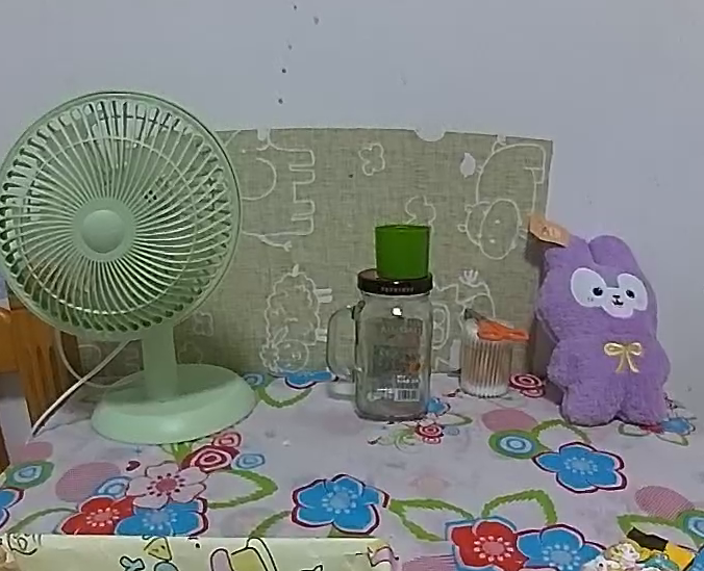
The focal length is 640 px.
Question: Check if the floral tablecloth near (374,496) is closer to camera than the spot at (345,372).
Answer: Yes

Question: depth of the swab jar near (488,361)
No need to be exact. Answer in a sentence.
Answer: The camera is 67 cm from the swab jar near (488,361).

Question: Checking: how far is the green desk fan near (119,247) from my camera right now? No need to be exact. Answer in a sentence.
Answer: That's 49 cm.

